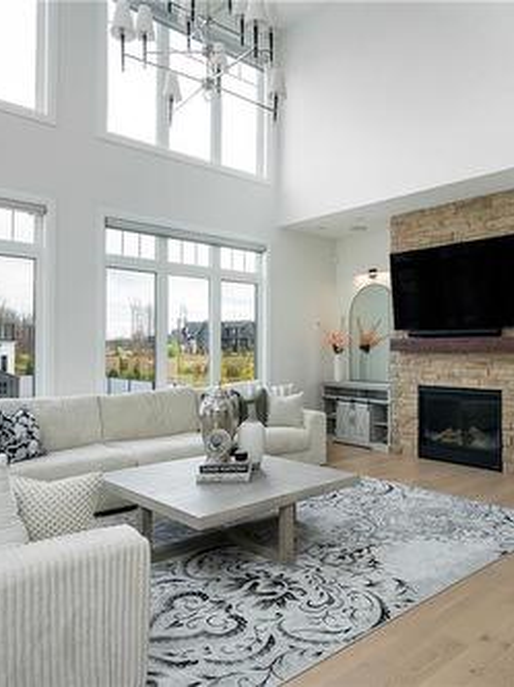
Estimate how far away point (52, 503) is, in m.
2.043
